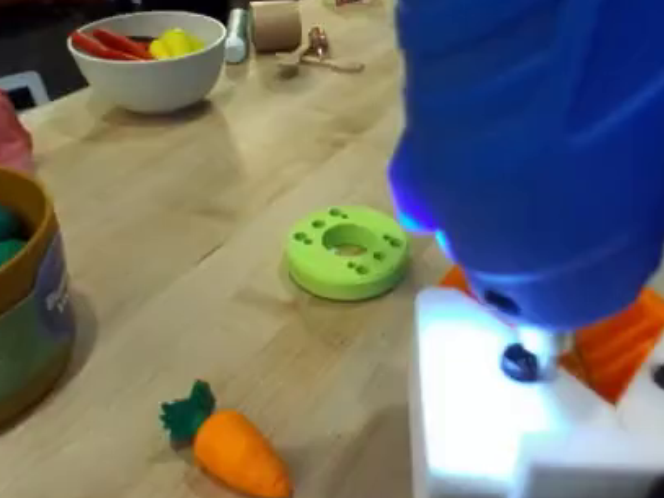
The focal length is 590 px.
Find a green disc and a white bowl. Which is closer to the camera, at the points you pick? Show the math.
Green disc: pixel (348, 242), depth ~ 44.3 cm
White bowl: pixel (152, 87), depth ~ 56.1 cm
Depths: 44.3 < 56.1
Closer to the camera: green disc
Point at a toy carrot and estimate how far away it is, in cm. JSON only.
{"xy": [235, 454], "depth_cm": 28.2}
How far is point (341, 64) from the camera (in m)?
0.725
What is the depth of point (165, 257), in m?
0.433
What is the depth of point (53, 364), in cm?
32.6
